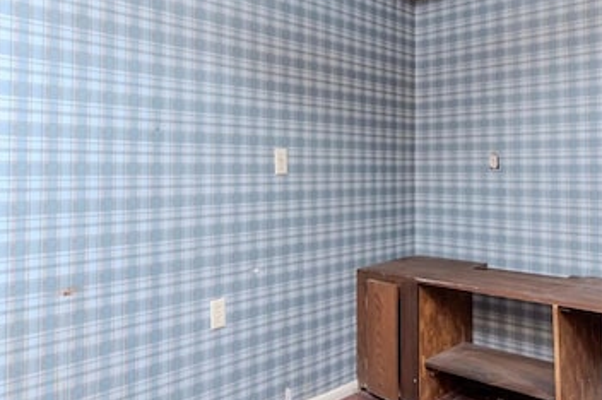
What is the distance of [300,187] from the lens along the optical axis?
2837mm

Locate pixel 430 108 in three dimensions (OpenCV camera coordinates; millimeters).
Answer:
(832, -593, 3490)

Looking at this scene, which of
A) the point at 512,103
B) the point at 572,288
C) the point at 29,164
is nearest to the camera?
the point at 29,164

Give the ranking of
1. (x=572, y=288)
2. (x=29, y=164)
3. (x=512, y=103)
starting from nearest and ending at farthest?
1. (x=29, y=164)
2. (x=572, y=288)
3. (x=512, y=103)

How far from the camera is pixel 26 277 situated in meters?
1.94

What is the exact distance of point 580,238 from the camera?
9.51 feet

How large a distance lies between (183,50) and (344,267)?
148cm

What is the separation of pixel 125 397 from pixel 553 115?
2.49 m

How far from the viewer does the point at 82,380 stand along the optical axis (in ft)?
6.93

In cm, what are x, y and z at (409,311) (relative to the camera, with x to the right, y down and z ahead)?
(56, 57, 291)

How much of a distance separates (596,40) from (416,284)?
1575 mm

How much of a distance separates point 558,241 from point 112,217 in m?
2.27

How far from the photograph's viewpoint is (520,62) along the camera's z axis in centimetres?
305

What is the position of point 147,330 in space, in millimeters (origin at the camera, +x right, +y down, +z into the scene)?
(-607, 512, 2283)

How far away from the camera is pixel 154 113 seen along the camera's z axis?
2.24m

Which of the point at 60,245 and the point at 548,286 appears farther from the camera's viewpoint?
the point at 548,286

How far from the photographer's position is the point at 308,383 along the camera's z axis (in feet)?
9.72

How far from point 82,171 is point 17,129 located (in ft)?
0.88

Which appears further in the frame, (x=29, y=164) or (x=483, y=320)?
(x=483, y=320)

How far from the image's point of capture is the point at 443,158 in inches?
135

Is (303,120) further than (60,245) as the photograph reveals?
Yes

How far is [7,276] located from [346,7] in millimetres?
2149

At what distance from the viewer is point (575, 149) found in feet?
9.48
